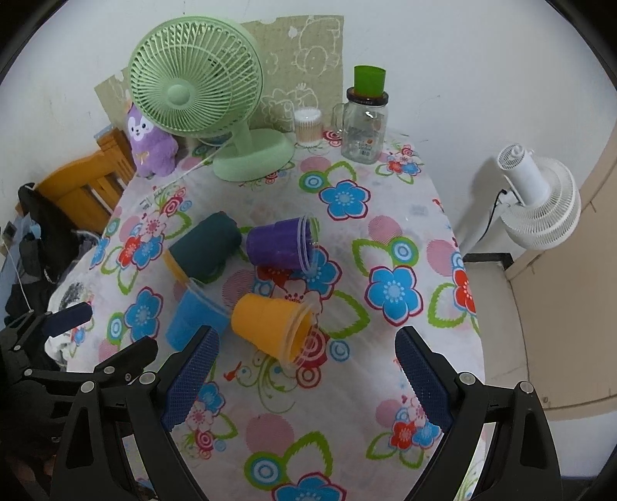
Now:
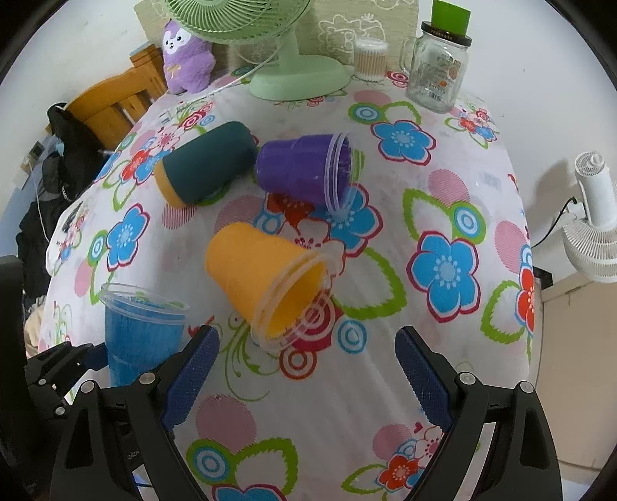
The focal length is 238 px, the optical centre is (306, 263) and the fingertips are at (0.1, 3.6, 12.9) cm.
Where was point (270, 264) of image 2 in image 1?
[281, 318]
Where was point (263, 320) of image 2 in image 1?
[286, 357]
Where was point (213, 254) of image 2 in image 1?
[236, 320]
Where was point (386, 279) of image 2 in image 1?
[352, 308]
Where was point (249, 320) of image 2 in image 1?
[273, 359]
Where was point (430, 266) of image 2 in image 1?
[381, 291]
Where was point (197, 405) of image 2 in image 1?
[244, 428]
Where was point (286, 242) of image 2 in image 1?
[282, 300]
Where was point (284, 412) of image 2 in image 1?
[309, 413]
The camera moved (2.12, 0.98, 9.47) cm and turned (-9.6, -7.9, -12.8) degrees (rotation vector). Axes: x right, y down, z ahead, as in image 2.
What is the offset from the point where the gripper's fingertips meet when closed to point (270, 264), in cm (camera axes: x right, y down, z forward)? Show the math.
In image 1: (281, 318)
Lens distortion: small
Without the rotation = (281, 318) rotated by (9.6, 7.9, 12.8) degrees = (307, 274)
Parallax in x = 307 - 270 = 37 px
Pixels from centre = 307 - 306 = 1 px
Depth = (focal length · move right - pixels from centre · move ahead) / parallax = (238 · 2.12 - 1 · 9.47) / 37 = (504.56 - 9.47) / 37 = 495.09 / 37 = 13.4 cm
Right of the camera = (x - centre x) · depth / focal length = (270 - 306) · 13.4 / 238 = -2.0 cm
Down from the camera = (y - centre y) · depth / focal length = (264 - 263) · 13.4 / 238 = 0.1 cm
From the fingertips = (right, down, depth) - fingertips = (-2.0, 0.1, 13.4) - (0.1, 3.6, 12.9) = (-2.1, -3.5, 0.5) cm
Between the fingers? no
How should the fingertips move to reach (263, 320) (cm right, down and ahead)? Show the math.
In image 1: (286, 357)
Lens distortion: small
Without the rotation = (286, 357) rotated by (9.6, 7.9, 12.8) degrees = (304, 310)
Parallax in x = 304 - 263 = 41 px
Pixels from centre = 304 - 306 = -2 px
Depth = (focal length · move right - pixels from centre · move ahead) / parallax = (238 · 2.12 - (-2) · 9.47) / 41 = (504.56 - (-18.94)) / 41 = 523.5 / 41 = 12.8 cm
Right of the camera ≈ -2.4 cm
Down from the camera ≈ 3.2 cm
From the fingertips = (right, down, depth) - fingertips = (-2.4, 3.2, 12.8) - (0.1, 3.6, 12.9) = (-2.5, -0.4, -0.1) cm
Between the fingers? maybe
